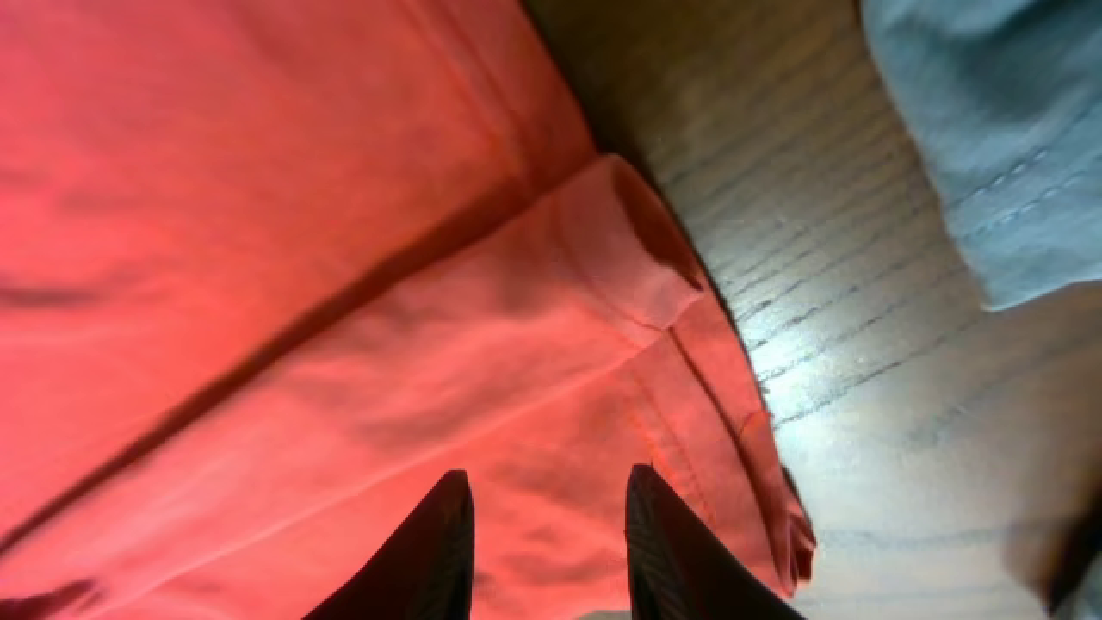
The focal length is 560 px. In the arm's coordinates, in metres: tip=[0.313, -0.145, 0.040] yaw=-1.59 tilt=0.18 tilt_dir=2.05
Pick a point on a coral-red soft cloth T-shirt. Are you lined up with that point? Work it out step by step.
Coral-red soft cloth T-shirt: pixel (353, 293)
Spot straight below the gripper: (578, 354)
Offset right in the image ~ -0.059 m
Offset up in the image ~ 0.009 m
Image right, in the arm's axes = (cos(yaw), sin(yaw)) = (cos(-1.59), sin(-1.59)) = (-0.019, -1.000)
Image up, in the arm's axes = (-sin(yaw), cos(yaw)) = (1.000, -0.019)
Move = offset right * image right + offset up * image up = -0.059 * (-0.019, -1.000) + 0.009 * (1.000, -0.019) = (0.010, 0.059) m
New position = tip + move = (0.313, -0.145) + (0.010, 0.059) = (0.323, -0.086) m
Length of the move = sqrt(0.010**2 + 0.059**2) = 0.060 m
Lined up (within 0.02 m)? 0.060 >= 0.02, so no
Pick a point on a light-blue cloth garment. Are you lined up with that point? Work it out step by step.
Light-blue cloth garment: pixel (989, 62)
Spot straight below the gripper: (578, 354)
Offset right in the image ~ 0.063 m
Offset up in the image ~ 0.068 m
Image right, in the arm's axes = (cos(yaw), sin(yaw)) = (cos(-1.59), sin(-1.59)) = (-0.019, -1.000)
Image up, in the arm's axes = (-sin(yaw), cos(yaw)) = (1.000, -0.019)
Move = offset right * image right + offset up * image up = 0.063 * (-0.019, -1.000) + 0.068 * (1.000, -0.019) = (0.067, -0.064) m
New position = tip + move = (0.313, -0.145) + (0.067, -0.064) = (0.380, -0.209) m
Length of the move = sqrt(0.067**2 + (-0.064)**2) = 0.093 m
Lined up (within 0.02 m)? 0.093 >= 0.02, so no
